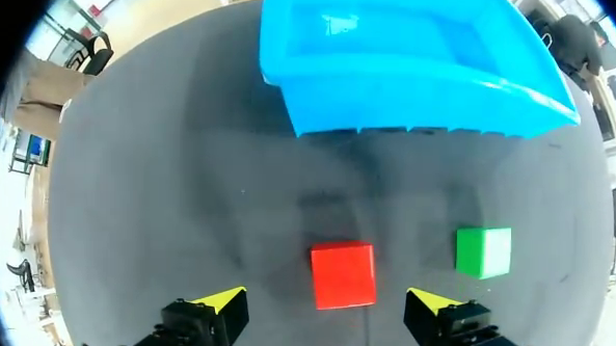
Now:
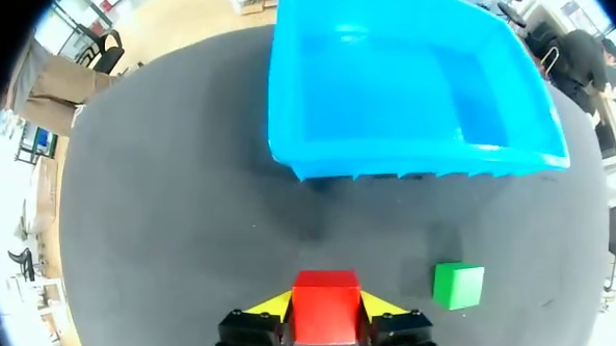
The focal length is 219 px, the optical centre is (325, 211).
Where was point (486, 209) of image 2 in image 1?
[501, 171]
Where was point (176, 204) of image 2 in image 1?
[160, 179]
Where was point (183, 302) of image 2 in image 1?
[170, 292]
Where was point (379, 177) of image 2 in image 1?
[386, 130]
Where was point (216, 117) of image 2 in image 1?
[205, 85]
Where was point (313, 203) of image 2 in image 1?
[314, 163]
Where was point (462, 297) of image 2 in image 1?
[492, 264]
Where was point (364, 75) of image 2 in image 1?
[361, 36]
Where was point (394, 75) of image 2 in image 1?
[392, 37]
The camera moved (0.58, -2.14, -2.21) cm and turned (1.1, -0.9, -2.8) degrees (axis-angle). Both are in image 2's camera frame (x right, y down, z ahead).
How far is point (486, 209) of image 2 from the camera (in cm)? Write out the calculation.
In image 1: (501, 171)
Lens distortion: too large to triangulate
Depth by eye ≈ 15.5 cm
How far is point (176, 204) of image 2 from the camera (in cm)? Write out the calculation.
In image 1: (160, 179)
Lens distortion: too large to triangulate
Depth by eye ≈ 15.4 cm
